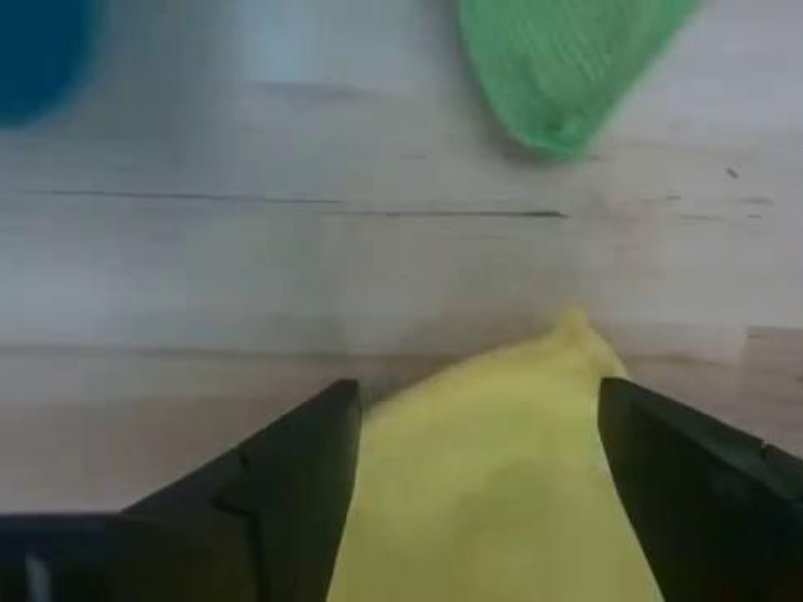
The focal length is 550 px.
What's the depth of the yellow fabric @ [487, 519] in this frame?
~4.6 inches
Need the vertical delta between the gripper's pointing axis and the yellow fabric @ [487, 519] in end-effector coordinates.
down by 1.1 inches
